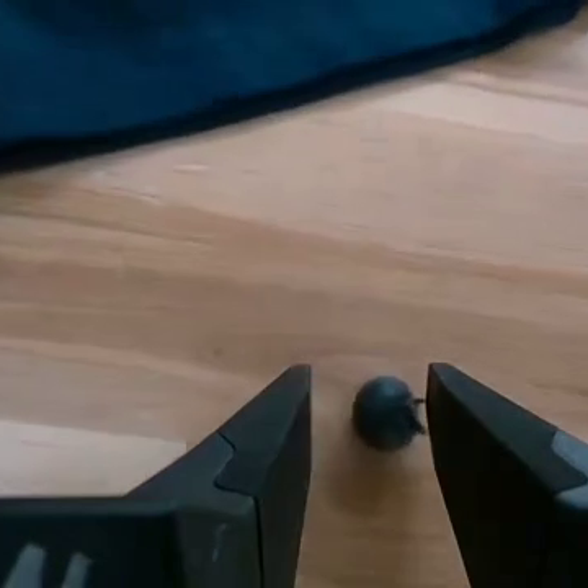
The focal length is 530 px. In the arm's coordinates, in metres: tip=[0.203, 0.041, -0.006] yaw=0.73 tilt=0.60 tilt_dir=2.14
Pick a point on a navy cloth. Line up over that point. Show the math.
Navy cloth: at (43, 80)
Spot straight below the gripper: (375, 386)
Error right in the image ≈ -0.077 m
Error up in the image ≈ 0.069 m
Image right, in the arm's axes = (cos(yaw), sin(yaw)) = (cos(0.73), sin(0.73)) = (0.745, 0.667)
Image up, in the arm's axes = (-sin(yaw), cos(yaw)) = (-0.667, 0.745)
Move = error right × image right + error up × image up = -0.077 × (0.745, 0.667) + 0.069 × (-0.667, 0.745) = (-0.103, 0.000) m
Goal = tip + move = (0.203, 0.041) + (-0.103, 0.000) = (0.100, 0.041) m
Length of the move = √((-0.103)² + 0.000²) = 0.103 m
Lined up before moving (within 0.02 m)? 0.103 ≥ 0.02, so no
